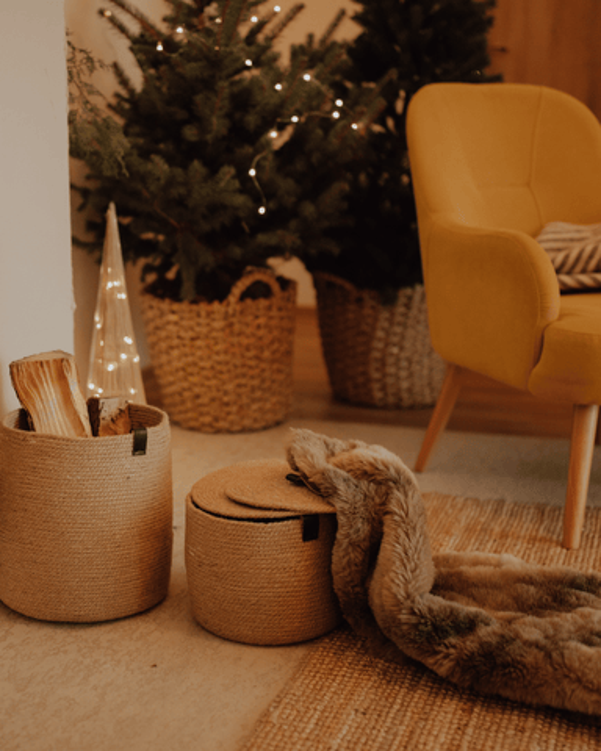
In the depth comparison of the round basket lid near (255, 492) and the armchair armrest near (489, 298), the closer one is the round basket lid.
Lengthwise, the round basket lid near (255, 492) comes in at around 0.9 feet.
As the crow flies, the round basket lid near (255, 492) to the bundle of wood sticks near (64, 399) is 1.4 feet.
